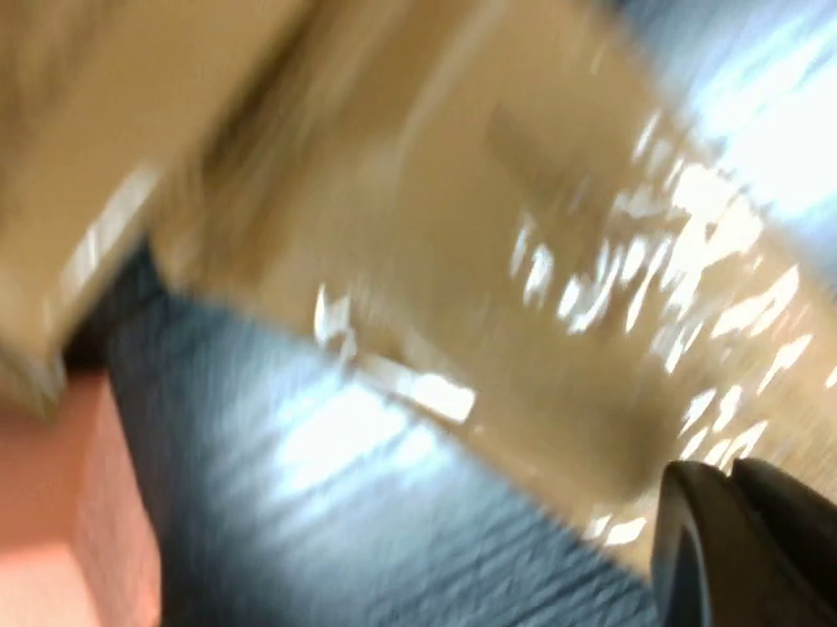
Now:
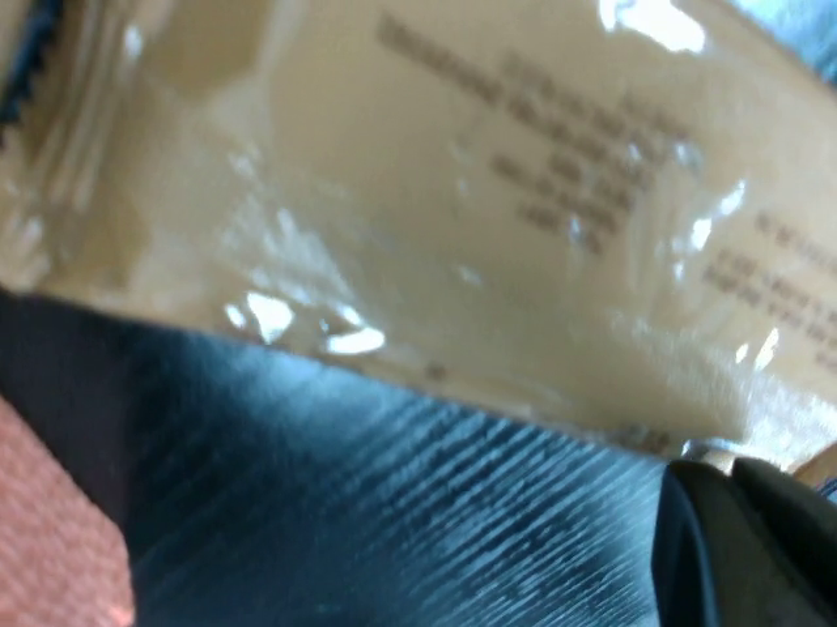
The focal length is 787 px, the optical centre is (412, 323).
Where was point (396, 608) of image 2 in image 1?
out of view
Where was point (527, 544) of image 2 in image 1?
out of view
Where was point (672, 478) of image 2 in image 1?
on the gripper
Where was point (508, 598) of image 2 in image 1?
out of view
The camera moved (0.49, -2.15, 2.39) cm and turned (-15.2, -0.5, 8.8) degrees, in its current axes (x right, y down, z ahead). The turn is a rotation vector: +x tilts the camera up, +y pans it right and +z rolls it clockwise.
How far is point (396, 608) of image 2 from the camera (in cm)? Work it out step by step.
Same point in image 1: out of view, so can't triangulate
Depth by eye ≈ 15.4 cm
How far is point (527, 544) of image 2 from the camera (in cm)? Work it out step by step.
Same point in image 1: out of view, so can't triangulate
Depth by eye ≈ 15.4 cm
